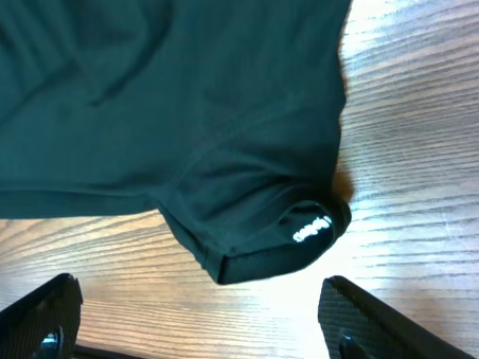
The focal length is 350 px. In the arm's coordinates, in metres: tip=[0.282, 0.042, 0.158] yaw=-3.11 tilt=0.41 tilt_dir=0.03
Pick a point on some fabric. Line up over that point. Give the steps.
Fabric: pixel (113, 95)
Where the gripper would land: (297, 126)
Error right in the image ≈ -0.151 m
Error up in the image ≈ 0.007 m
Image right, in the arm's axes = (cos(yaw), sin(yaw)) = (cos(-3.11), sin(-3.11)) = (-1.000, -0.032)
Image up, in the arm's axes = (-sin(yaw), cos(yaw)) = (0.032, -1.000)
Move = error right · image right + error up · image up = -0.151 · (-1.000, -0.032) + 0.007 · (0.032, -1.000) = (0.151, -0.002) m
New position = tip + move = (0.282, 0.042) + (0.151, -0.002) = (0.433, 0.040) m
Distance to move = √(0.151² + (-0.002)²) = 0.151 m
Lined up to begin with (within 0.02 m)? 0.151 ≥ 0.02, so no
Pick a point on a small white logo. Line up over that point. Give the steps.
Small white logo: pixel (321, 222)
Where the gripper would land: (297, 126)
Error right in the image ≈ 0.026 m
Error up in the image ≈ -0.058 m
Image right, in the arm's axes = (cos(yaw), sin(yaw)) = (cos(-3.11), sin(-3.11)) = (-1.000, -0.032)
Image up, in the arm's axes = (-sin(yaw), cos(yaw)) = (0.032, -1.000)
Move = error right · image right + error up · image up = 0.026 · (-1.000, -0.032) + (-0.058) · (0.032, -1.000) = (-0.028, 0.057) m
New position = tip + move = (0.282, 0.042) + (-0.028, 0.057) = (0.254, 0.099) m
Distance to move = √((-0.028)² + 0.057²) = 0.064 m
Lined up to begin with (within 0.02 m)? 0.064 ≥ 0.02, so no
